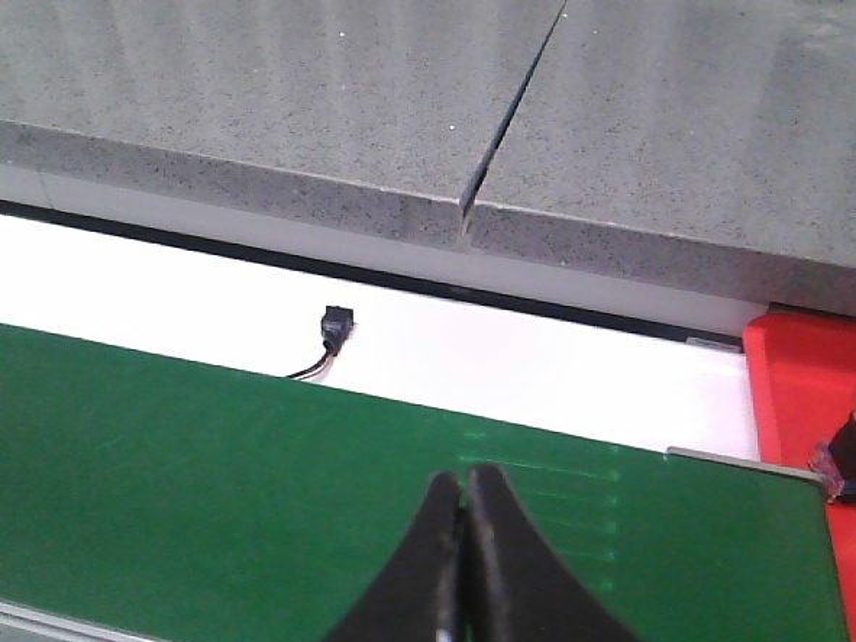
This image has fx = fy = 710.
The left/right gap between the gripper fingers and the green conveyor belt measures 11.7cm to the left.
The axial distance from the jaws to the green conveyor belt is 18.1cm.
